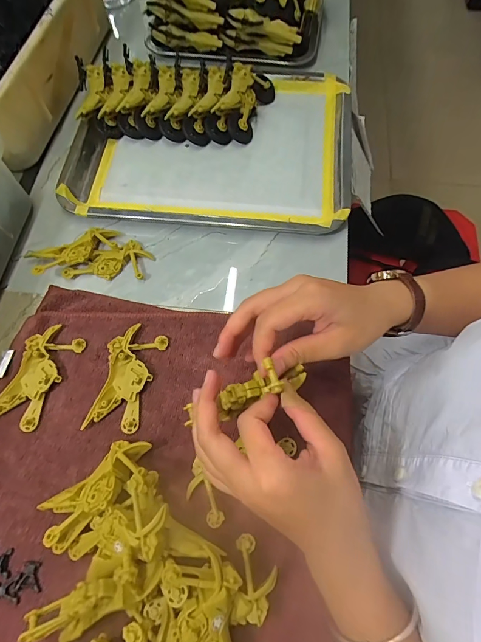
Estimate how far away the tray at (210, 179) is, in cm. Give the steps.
Edge pixels: (65, 160), (351, 158)
Actual span ≈ 36.5 cm
Span in the image = √((351 − 65)² + (160 − 158)²) = 286 px
Focal length ≈ 360 px
Distance from the camera = focal length × actual span ÷ span in the image = 360 × 36.5 ÷ 286 = 45.9 cm
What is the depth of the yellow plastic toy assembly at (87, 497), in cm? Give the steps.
Edge pixels: (146, 442), (44, 546)
Actual span ≈ 12.2 cm
Span in the image = √((146 − 44)² + (546 − 442)²) = 146 px
Distance from the camera = focal length × actual span ÷ span in the image = 360 × 12.2 ÷ 146 = 30.1 cm
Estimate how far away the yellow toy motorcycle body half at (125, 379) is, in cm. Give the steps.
Edge pixels: (135, 324), (100, 421)
Actual span ≈ 10.0 cm
Span in the image = √((135 − 100)² + (421 − 324)²) = 103 px
Distance from the camera = focal length × actual span ÷ span in the image = 360 × 10.0 ÷ 103 = 35.0 cm
